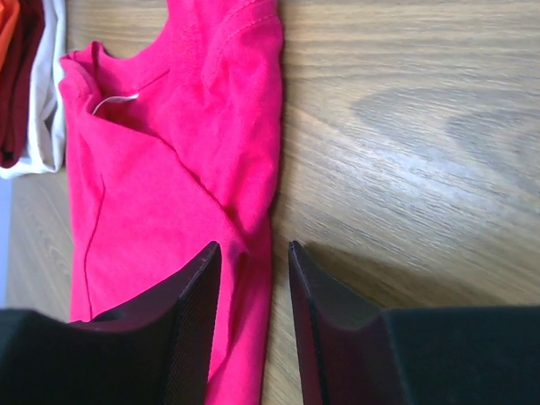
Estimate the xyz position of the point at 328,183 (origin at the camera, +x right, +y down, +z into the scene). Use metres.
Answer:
(0.023, -0.008, 0.140)

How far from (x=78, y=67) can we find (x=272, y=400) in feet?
0.885

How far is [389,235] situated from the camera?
123 millimetres

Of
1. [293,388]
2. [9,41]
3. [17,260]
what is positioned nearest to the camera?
[293,388]

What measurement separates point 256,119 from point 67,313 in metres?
0.356

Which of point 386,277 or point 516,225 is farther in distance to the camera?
point 386,277

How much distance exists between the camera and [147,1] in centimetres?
24.1

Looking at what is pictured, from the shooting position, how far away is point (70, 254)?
36.7 cm

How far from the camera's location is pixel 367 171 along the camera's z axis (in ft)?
0.421

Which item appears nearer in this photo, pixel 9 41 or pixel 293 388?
pixel 293 388

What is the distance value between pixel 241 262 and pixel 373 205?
65 mm

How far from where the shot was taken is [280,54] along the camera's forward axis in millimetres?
156

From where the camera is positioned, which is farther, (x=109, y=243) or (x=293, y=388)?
(x=109, y=243)

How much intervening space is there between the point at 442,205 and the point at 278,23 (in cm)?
10.0

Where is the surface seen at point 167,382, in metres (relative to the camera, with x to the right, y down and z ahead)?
(-0.020, 0.034, 0.066)

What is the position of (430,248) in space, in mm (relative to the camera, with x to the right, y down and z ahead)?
(52, 15, 113)

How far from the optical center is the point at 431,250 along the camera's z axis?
11.3 centimetres

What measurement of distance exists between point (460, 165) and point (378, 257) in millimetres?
41

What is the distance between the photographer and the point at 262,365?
16.6cm

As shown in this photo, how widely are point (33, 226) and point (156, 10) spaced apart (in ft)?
1.286

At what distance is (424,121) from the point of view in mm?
114

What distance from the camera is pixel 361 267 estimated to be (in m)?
0.131

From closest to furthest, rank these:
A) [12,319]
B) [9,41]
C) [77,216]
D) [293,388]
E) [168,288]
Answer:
[12,319]
[168,288]
[293,388]
[77,216]
[9,41]
